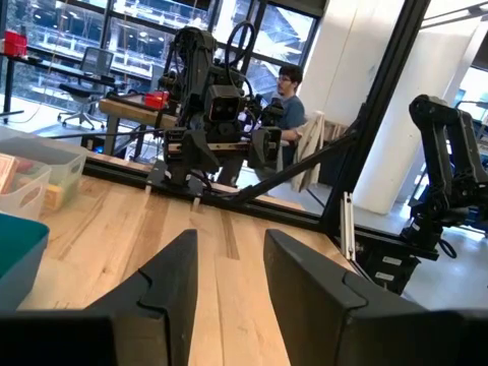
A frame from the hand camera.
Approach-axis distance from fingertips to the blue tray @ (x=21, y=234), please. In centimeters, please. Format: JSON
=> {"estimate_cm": 20.5}
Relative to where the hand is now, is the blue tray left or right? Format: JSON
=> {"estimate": "left"}
